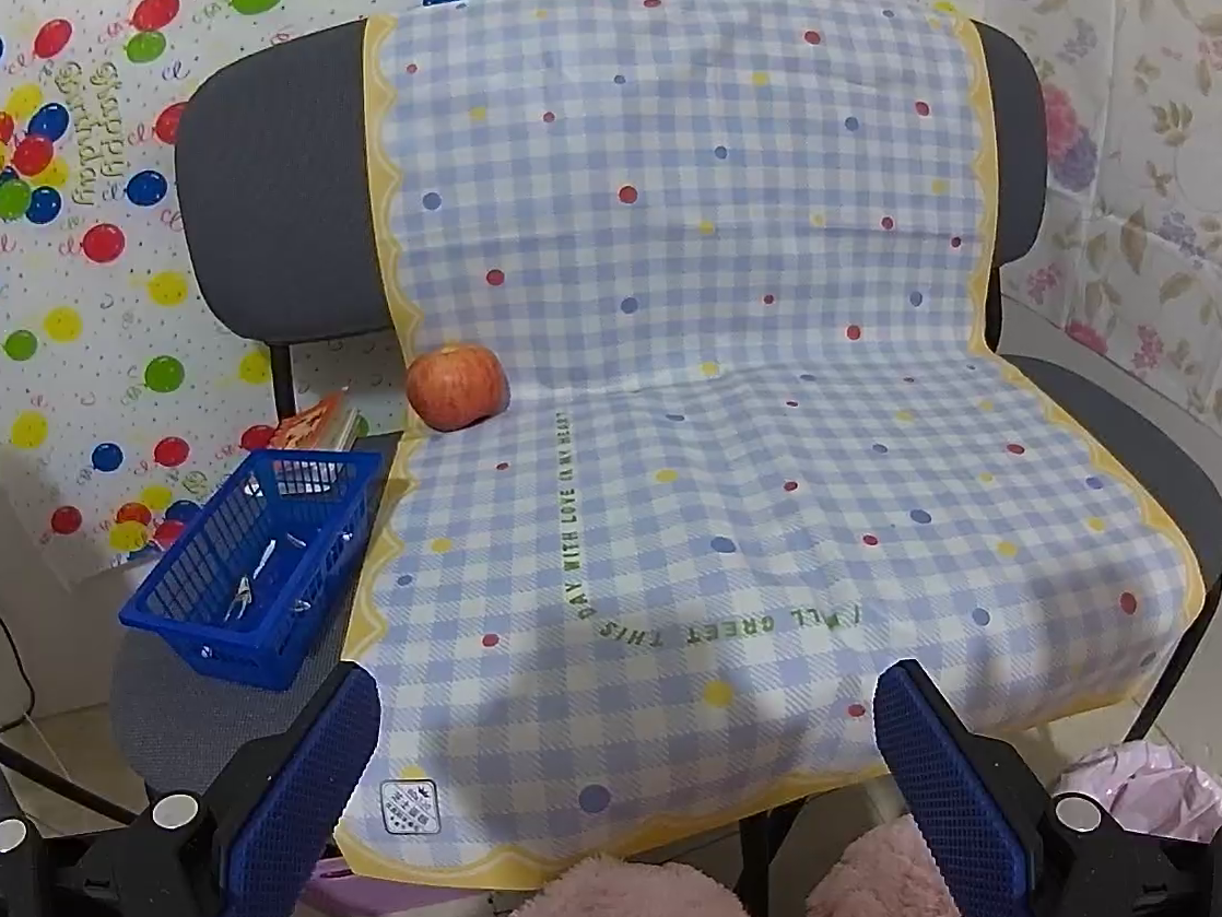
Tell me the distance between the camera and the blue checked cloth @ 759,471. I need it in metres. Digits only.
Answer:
0.452
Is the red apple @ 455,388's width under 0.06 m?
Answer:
no
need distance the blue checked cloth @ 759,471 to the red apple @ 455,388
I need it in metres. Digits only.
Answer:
0.248
